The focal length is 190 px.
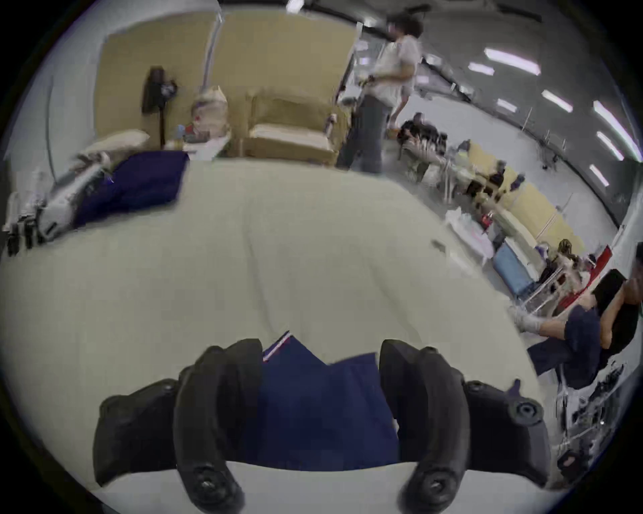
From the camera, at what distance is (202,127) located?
2.828 feet

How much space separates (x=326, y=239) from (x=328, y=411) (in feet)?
0.817

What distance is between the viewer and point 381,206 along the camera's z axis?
483 millimetres

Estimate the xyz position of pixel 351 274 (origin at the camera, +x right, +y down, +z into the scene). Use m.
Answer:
(0.044, 0.024, 0.280)

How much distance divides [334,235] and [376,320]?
162mm

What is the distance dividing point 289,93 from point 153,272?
139.6 centimetres

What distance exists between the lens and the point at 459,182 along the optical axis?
296.4 centimetres

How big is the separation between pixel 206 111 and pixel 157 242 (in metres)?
1.194

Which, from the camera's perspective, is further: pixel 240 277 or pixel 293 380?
pixel 240 277

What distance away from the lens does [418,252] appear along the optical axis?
38.1cm

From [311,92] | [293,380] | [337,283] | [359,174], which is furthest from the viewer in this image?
[311,92]

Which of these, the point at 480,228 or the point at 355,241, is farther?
the point at 480,228

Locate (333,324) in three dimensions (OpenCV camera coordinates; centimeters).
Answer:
(1.4, 7.9, 21.6)

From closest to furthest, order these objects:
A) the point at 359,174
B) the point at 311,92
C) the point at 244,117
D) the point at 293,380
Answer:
the point at 293,380, the point at 359,174, the point at 244,117, the point at 311,92

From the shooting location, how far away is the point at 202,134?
86.0cm

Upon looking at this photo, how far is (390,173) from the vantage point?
8.136 ft

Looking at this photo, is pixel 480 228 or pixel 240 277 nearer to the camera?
pixel 240 277

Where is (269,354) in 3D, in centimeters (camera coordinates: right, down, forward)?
(-5.2, 9.5, 16.9)

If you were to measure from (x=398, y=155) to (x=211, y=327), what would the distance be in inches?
173.50

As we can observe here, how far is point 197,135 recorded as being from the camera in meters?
0.837

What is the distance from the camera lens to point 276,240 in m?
0.284

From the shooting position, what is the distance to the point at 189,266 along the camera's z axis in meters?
0.208

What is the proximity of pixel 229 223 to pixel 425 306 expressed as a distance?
1.139 feet
